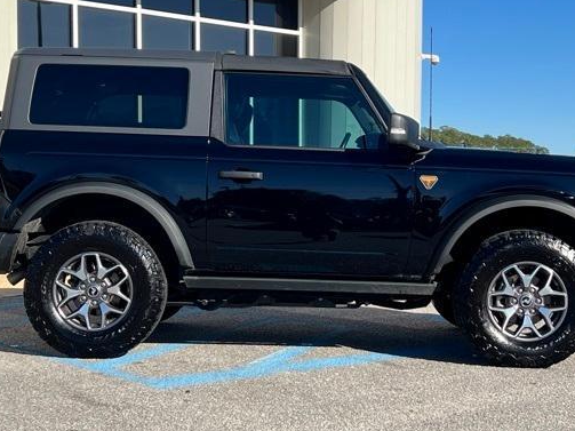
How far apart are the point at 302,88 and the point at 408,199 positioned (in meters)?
1.05

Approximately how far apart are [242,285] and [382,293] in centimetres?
90

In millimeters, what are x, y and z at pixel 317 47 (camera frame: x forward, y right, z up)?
(14102, 515, 2911)

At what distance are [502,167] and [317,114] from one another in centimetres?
126

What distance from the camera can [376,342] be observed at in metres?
6.13

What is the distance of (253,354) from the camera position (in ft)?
18.4

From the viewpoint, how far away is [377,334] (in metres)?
6.47

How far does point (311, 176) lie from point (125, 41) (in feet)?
26.1

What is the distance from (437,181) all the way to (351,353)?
1.37 meters

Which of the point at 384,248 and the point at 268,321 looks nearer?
the point at 384,248

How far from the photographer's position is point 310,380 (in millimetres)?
4902

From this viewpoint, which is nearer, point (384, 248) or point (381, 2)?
point (384, 248)

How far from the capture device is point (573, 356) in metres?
5.61

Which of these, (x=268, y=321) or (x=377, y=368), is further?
(x=268, y=321)

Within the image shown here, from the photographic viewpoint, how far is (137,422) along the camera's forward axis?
4.05 metres

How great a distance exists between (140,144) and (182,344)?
1.54 meters

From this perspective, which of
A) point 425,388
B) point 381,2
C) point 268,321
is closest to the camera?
point 425,388

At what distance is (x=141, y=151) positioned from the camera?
5293 millimetres

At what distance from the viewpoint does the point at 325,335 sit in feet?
21.0

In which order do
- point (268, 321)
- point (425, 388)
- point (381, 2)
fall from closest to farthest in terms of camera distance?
point (425, 388)
point (268, 321)
point (381, 2)

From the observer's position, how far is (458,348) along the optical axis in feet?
19.5

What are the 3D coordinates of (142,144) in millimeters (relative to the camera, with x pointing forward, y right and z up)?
(5324, -946, 462)

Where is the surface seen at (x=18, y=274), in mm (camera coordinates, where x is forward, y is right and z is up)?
(5510, -1806, -400)
